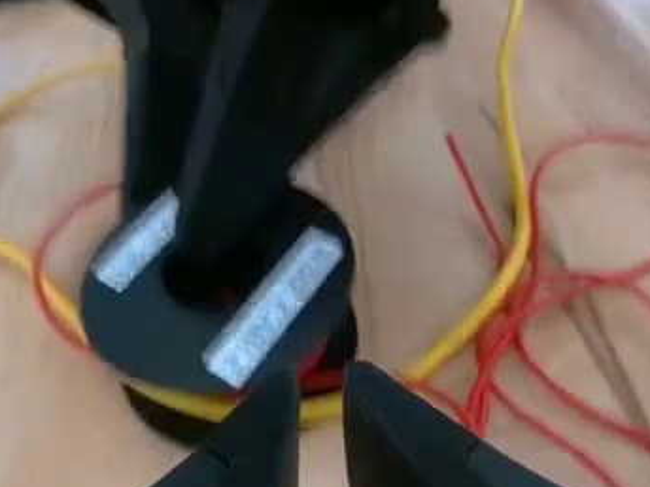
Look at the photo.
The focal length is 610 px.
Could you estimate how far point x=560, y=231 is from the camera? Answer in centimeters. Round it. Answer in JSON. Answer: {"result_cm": 19}
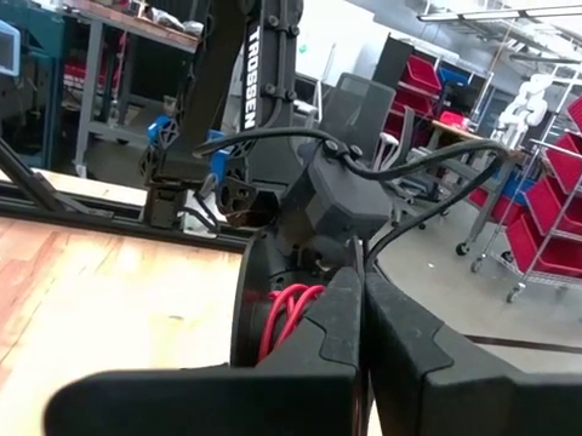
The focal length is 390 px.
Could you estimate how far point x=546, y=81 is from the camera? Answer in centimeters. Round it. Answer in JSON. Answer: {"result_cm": 278}
